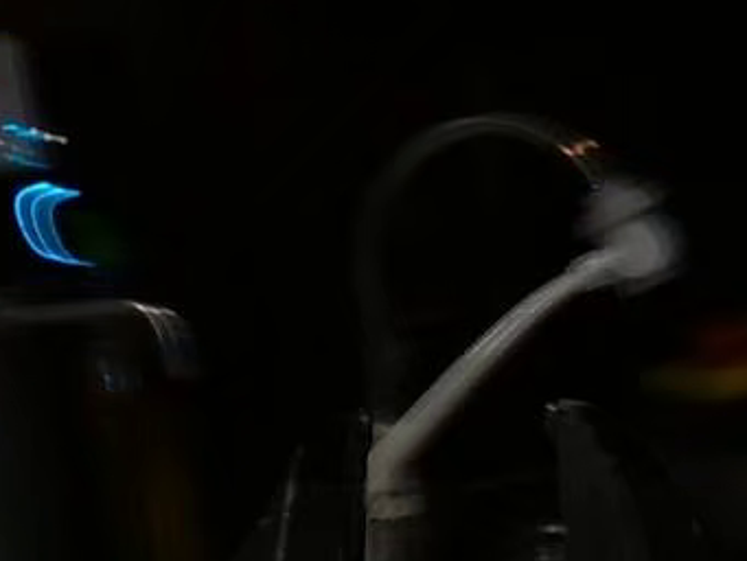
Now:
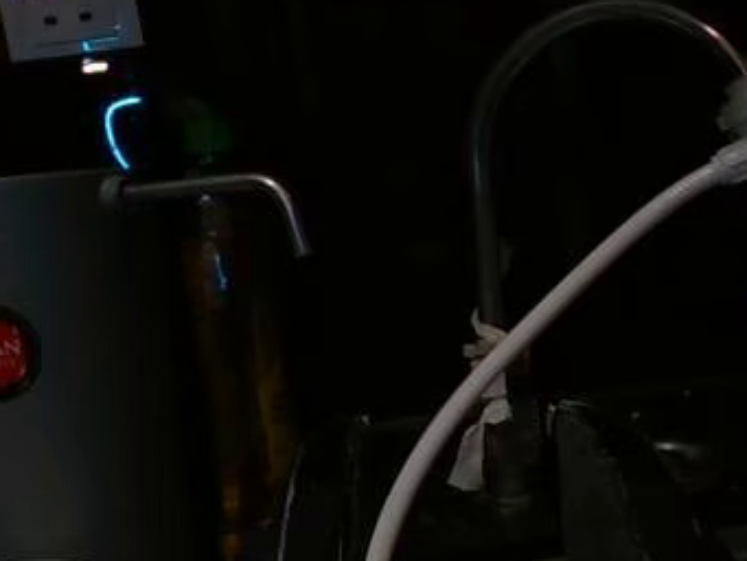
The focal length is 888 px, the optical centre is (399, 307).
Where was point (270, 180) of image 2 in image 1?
[144, 306]
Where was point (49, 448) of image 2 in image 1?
out of view
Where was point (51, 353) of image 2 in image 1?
out of view
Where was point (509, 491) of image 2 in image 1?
out of view
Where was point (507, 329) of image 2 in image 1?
[398, 425]
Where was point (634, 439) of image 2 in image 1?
on the gripper
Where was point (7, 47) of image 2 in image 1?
out of view
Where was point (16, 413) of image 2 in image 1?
out of view
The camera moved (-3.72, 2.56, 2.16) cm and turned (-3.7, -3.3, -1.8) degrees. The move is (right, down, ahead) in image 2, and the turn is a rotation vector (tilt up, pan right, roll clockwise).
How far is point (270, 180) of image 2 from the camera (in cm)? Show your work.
Same point in image 1: (144, 306)
Lens distortion: small
With the camera's turn undone = (144, 306) rotated by (3.7, 3.3, 1.8) degrees = (199, 242)
Shift in x = 199 - 270 = -71 px
Pixels from centre = 199 - 399 = -200 px
Depth = (focal length · move right - pixels from centre · move ahead) / shift = (888 · (-3.72) - (-200) · 2.16) / (-71) = (-3303.36 - (-432)) / (-71) = -2871.36 / (-71) = 40.4 cm
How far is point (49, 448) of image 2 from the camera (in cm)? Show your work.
Same point in image 1: out of view, so can't triangulate
Depth by eye ≈ 45.3 cm
